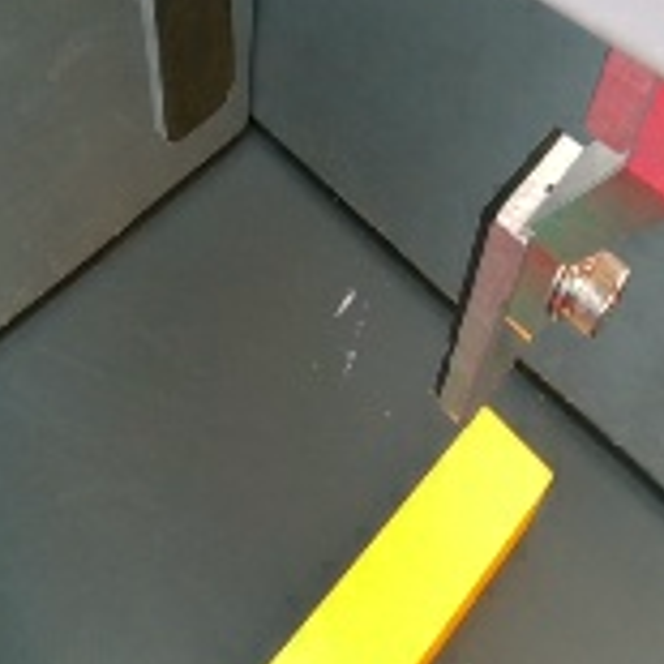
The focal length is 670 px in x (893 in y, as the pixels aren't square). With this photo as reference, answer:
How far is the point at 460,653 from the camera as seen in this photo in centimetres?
29.1

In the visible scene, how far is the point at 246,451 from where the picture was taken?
331mm

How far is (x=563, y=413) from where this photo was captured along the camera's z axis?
1.168ft

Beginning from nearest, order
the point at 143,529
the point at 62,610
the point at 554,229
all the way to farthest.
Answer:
1. the point at 554,229
2. the point at 62,610
3. the point at 143,529

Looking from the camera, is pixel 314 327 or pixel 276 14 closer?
pixel 314 327

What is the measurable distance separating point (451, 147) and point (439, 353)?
0.083 m

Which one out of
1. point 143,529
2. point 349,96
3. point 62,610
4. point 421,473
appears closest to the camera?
point 62,610

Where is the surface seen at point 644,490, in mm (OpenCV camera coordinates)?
(152, 58, 337)

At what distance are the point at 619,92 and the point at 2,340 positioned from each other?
0.335 metres

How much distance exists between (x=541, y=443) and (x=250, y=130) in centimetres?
23.7

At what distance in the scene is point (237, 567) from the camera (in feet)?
0.988

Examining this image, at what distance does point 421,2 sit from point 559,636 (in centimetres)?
24.2

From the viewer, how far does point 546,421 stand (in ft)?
1.158

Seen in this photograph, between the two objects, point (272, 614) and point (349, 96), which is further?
point (349, 96)

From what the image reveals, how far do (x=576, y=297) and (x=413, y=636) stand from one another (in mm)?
162

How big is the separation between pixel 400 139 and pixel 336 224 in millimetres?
55

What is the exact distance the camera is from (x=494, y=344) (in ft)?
0.439

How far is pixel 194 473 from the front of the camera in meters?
0.323

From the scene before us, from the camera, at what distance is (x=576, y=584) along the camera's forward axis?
1.021ft

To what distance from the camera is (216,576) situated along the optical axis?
29.8 centimetres

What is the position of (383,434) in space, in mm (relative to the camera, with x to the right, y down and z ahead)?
(25, 39, 341)

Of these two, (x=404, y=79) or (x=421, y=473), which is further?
(x=404, y=79)

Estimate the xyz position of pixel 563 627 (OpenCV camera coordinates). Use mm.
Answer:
(101, 98, 300)
